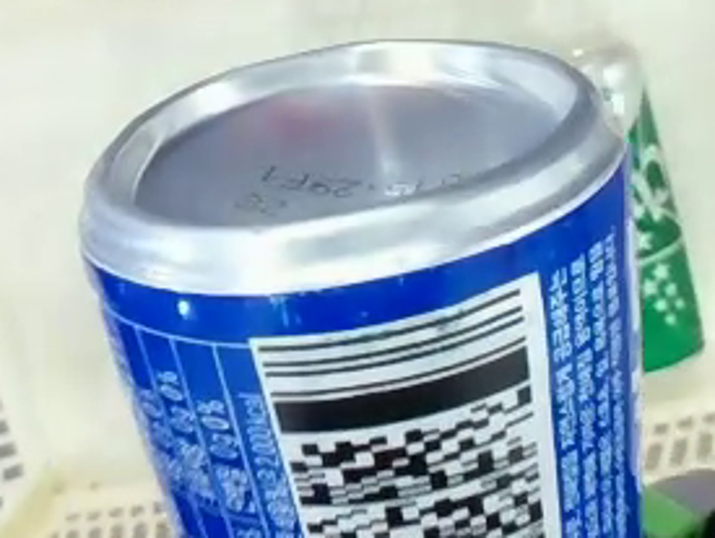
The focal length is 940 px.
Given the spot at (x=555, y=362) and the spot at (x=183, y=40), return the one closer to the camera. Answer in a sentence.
Of the spot at (x=555, y=362) and the spot at (x=183, y=40), the shallower in depth is the spot at (x=555, y=362).
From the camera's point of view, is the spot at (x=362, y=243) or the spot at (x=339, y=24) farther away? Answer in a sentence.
Of the spot at (x=339, y=24) and the spot at (x=362, y=243), the one farther from the camera is the spot at (x=339, y=24).
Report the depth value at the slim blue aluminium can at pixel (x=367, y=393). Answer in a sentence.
Measured from the camera, the slim blue aluminium can at pixel (x=367, y=393) is 3.0 in away.
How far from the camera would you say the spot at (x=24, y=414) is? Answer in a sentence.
Measured from the camera, the spot at (x=24, y=414) is 17.5 in away.
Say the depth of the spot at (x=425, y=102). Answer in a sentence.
As far as I can tell, the spot at (x=425, y=102) is 3.6 in from the camera.
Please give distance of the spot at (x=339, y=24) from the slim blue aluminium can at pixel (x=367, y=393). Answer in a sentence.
The real-world distance between the spot at (x=339, y=24) and the slim blue aluminium can at pixel (x=367, y=393) is approximately 13.0 in.
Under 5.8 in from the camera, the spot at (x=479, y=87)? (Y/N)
Y
